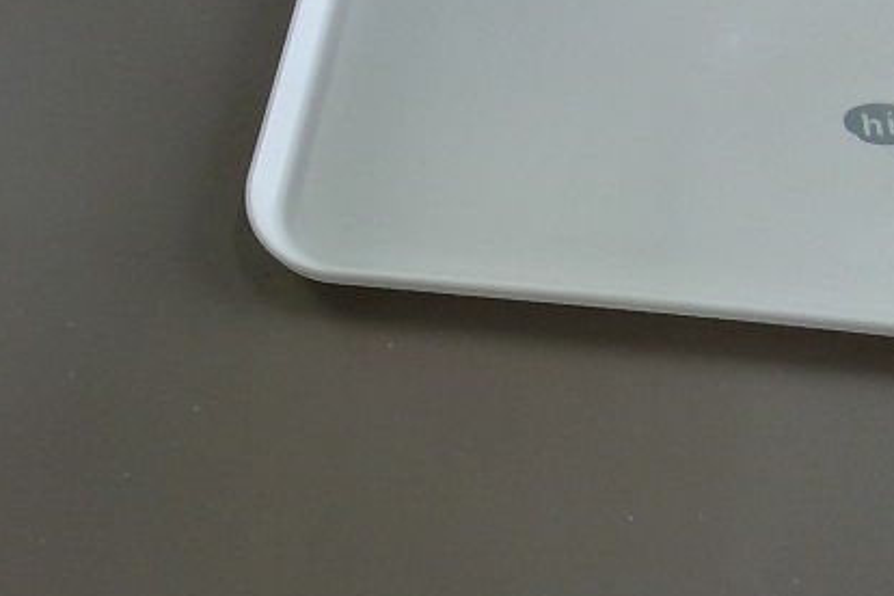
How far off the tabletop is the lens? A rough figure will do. approx. 28 cm
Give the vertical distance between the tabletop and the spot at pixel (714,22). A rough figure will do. approx. 0 cm
